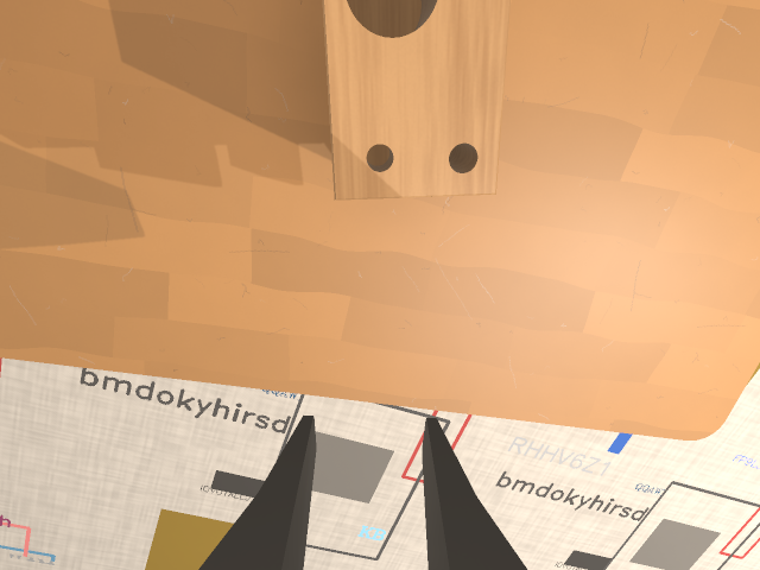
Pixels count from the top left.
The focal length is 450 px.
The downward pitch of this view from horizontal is 67°.
